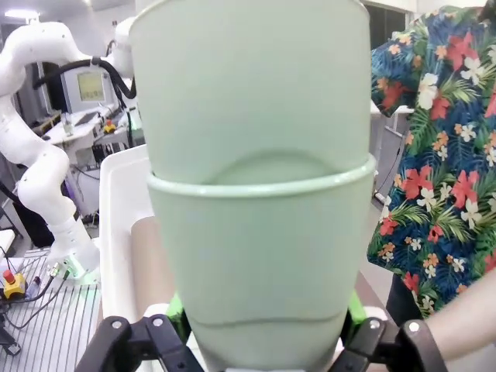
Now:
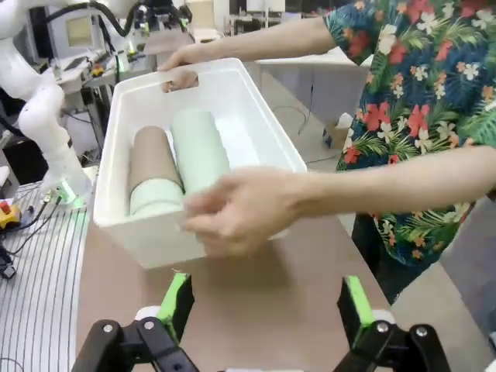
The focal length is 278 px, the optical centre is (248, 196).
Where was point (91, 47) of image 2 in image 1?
[103, 102]
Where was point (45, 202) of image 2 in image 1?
[51, 276]
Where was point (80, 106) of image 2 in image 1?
[92, 163]
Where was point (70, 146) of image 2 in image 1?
[76, 219]
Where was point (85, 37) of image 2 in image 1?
[97, 91]
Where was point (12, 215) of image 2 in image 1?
[16, 285]
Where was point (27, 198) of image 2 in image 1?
[34, 266]
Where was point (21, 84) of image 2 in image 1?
[20, 149]
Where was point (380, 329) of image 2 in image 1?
on the gripper
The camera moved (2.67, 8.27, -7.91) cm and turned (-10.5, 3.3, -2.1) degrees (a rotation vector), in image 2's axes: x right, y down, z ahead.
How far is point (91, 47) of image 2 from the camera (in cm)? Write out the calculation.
Same point in image 1: (103, 102)
Lens distortion: too large to triangulate
Estimated depth: about 247.0 cm
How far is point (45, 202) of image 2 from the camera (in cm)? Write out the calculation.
Same point in image 1: (51, 276)
Lens distortion: too large to triangulate
Estimated depth: about 78.7 cm
